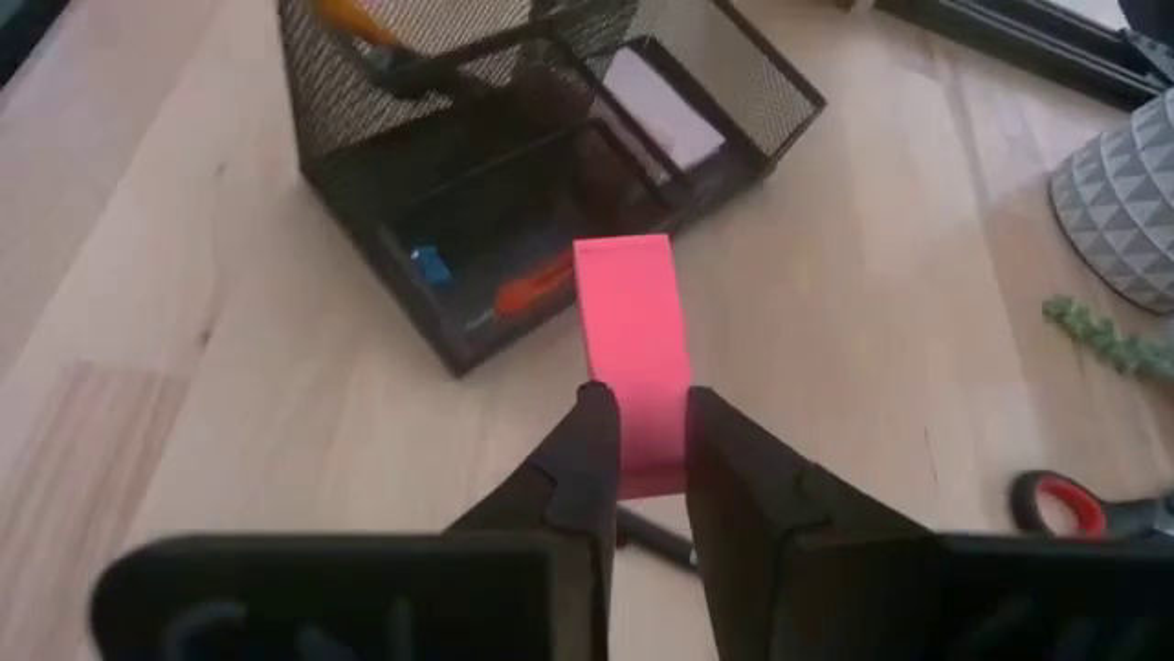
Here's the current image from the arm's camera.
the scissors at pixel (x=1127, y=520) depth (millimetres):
284
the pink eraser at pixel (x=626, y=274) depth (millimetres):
115
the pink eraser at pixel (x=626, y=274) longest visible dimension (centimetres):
5
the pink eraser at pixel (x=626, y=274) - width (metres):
0.02
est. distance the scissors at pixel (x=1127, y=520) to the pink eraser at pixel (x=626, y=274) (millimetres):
322
